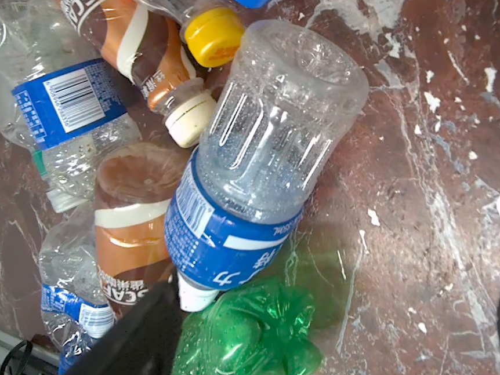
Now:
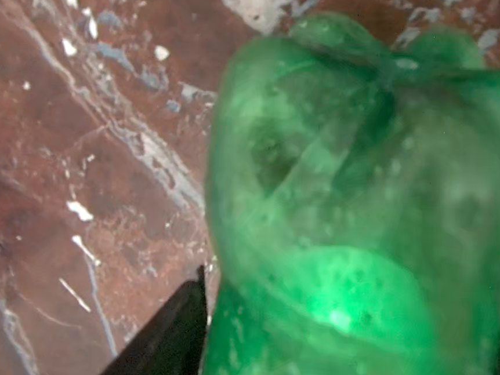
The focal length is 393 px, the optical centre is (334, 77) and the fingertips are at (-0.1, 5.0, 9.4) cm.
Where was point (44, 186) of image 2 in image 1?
[360, 193]
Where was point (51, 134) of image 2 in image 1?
[380, 168]
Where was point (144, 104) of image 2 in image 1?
[447, 177]
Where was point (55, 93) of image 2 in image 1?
[396, 149]
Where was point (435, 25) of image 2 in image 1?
out of view
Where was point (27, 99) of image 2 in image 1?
[377, 145]
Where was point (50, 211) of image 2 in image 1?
[356, 209]
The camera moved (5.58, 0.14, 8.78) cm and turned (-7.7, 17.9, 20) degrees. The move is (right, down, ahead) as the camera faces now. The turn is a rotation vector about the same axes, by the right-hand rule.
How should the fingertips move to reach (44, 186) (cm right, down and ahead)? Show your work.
In image 1: (360, 193)
Lens distortion: small
Without the rotation = (360, 193) rotated by (7.7, -17.9, -20) degrees = (268, 145)
Shift in x = 268 - 44 = 224 px
Pixels from centre = 268 - 334 = -66 px
Depth = (focal length * move right - pixels from centre * move ahead) / shift = (393 * 5.58 - (-66) * 8.78) / 224 = (2192.94 - (-579.48)) / 224 = 2772.42 / 224 = 12.4 cm
Right of the camera ~ -9.2 cm
Down from the camera ~ 3.2 cm
Offset = (right, down, depth) - fingertips = (-9.2, 3.2, 12.4) - (-0.1, 5.0, 9.4) = (-9.1, -1.8, 3.0) cm
Is that point where the fingertips would close? no
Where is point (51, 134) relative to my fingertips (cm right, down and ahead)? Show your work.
In image 1: (380, 168)
Lens distortion: small
Without the rotation = (380, 168) rotated by (7.7, -17.9, -20) degrees = (278, 115)
Shift in x = 278 - 51 = 227 px
Pixels from centre = 278 - 334 = -56 px
Depth = (focal length * move right - pixels from centre * move ahead) / shift = (393 * 5.58 - (-56) * 8.78) / 227 = (2192.94 - (-491.68)) / 227 = 2684.62 / 227 = 11.8 cm
Right of the camera = (x - centre x) * depth / focal length = (51 - 334) * 11.8 / 393 = -8.5 cm
Down from the camera = (y - centre y) * depth / focal length = (134 - 77) * 11.8 / 393 = 1.7 cm
Offset = (right, down, depth) - fingertips = (-8.5, 1.7, 11.8) - (-0.1, 5.0, 9.4) = (-8.4, -3.3, 2.4) cm
Is that point where the fingertips would close? no
